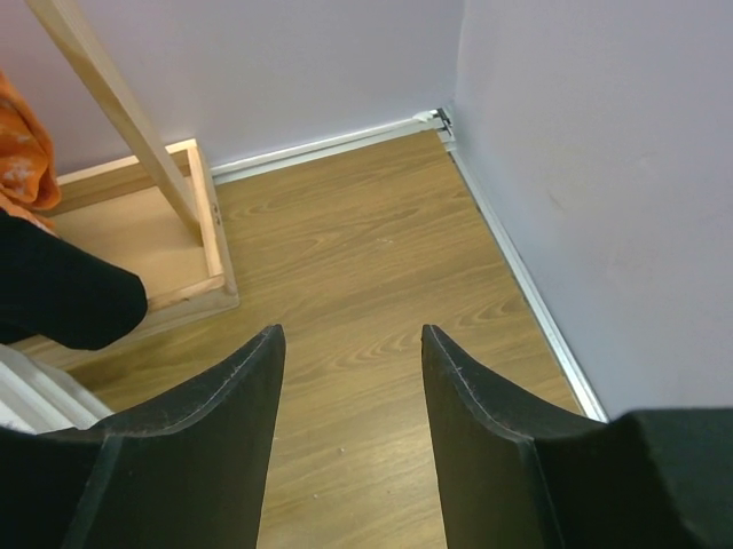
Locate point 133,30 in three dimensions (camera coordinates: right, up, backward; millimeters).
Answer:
(-246, 257, -462)

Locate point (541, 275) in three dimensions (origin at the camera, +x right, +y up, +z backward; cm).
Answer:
(21.6, 0.2, -56.4)

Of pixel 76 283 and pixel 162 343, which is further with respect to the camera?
pixel 162 343

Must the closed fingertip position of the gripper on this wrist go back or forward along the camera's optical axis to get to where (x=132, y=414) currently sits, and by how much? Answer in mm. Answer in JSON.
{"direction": "back", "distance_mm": 69}

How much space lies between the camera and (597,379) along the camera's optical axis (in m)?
0.51

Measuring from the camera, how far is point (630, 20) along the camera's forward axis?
0.33m

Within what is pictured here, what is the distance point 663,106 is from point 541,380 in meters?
0.28

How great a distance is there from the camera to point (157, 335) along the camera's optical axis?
0.52 metres

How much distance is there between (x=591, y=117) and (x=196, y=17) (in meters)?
0.41

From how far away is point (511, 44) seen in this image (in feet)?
1.59

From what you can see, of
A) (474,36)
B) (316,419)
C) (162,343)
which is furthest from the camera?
(474,36)

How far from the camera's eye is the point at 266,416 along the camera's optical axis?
0.408 feet

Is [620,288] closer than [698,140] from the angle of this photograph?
No

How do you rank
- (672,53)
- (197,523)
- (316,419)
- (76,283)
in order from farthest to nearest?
(316,419)
(76,283)
(672,53)
(197,523)

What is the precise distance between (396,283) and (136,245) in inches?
13.17

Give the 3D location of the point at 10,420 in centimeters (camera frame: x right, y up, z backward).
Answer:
(-21.7, -8.7, -26.9)

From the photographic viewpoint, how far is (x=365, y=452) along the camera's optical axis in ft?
1.46

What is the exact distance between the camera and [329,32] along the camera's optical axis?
528mm

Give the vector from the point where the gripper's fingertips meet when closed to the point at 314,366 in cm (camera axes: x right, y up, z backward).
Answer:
(-5.4, -7.8, -34.1)

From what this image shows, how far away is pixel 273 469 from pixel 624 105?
17.92 inches

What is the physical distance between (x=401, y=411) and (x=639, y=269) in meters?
0.26

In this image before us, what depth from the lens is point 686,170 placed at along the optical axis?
32.6 centimetres

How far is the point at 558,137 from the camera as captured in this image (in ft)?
1.50

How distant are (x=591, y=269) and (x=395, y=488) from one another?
297 mm

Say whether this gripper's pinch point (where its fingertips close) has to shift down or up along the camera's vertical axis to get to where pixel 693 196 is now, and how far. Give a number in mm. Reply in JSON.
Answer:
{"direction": "up", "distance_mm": 79}

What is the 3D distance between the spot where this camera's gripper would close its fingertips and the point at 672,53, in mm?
322
